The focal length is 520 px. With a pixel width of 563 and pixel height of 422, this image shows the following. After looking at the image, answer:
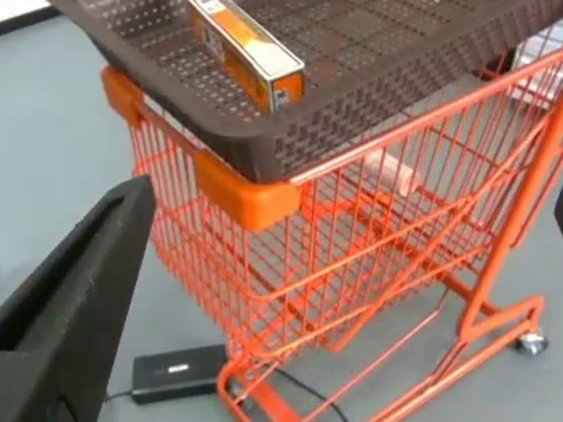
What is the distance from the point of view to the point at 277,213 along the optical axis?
15.45 inches

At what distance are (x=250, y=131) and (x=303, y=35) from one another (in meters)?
0.24

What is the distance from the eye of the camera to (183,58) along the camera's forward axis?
0.53 metres

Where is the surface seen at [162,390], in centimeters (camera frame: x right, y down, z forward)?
(-24.5, 37.5, 111.0)

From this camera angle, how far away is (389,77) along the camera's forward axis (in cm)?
38.7

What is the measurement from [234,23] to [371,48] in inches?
5.35

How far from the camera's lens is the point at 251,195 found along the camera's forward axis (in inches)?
14.92

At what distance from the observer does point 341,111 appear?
37.5 cm

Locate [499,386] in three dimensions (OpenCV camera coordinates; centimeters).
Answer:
(47.7, 38.3, 110.5)

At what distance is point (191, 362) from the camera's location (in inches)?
45.10

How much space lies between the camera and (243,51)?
46.4 centimetres

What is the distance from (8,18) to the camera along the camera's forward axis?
249.4 cm

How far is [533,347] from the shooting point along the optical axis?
3.646ft

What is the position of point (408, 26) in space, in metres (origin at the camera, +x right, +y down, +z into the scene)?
(0.133, -0.193, 0.536)
